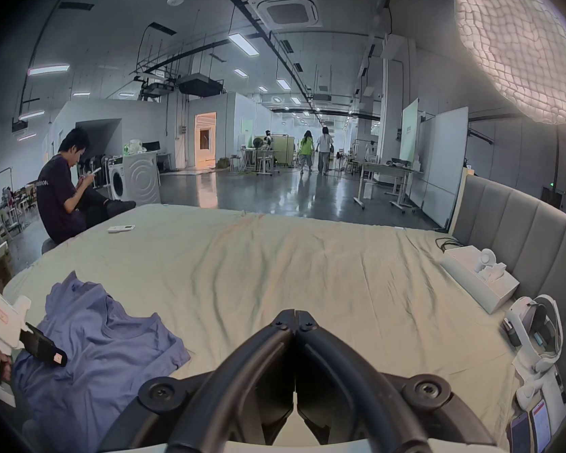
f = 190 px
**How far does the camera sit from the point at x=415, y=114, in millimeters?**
Maybe 2767 millimeters.

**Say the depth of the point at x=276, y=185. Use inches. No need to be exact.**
Around 169 inches.

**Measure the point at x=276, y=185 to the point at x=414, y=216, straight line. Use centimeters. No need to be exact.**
About 291 centimeters apart.

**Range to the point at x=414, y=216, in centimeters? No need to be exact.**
Looks like 272 centimeters.

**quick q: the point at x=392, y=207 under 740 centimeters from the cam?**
yes

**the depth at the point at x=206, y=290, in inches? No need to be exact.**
Roughly 17 inches.

